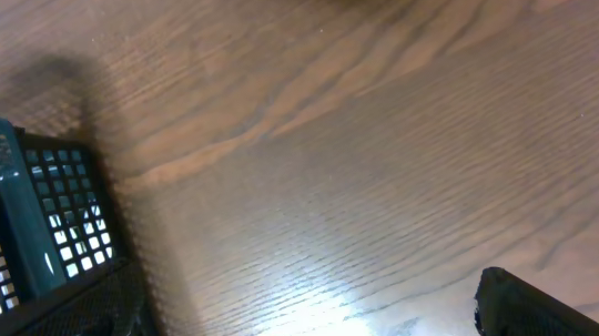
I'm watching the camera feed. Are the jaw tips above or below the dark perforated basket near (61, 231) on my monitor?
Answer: below
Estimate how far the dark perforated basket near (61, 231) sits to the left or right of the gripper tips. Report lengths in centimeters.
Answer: 17 cm to the left
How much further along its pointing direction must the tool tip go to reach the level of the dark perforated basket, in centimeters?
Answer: 14 cm
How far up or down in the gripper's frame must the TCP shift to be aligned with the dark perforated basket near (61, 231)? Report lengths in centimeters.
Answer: 8 cm down
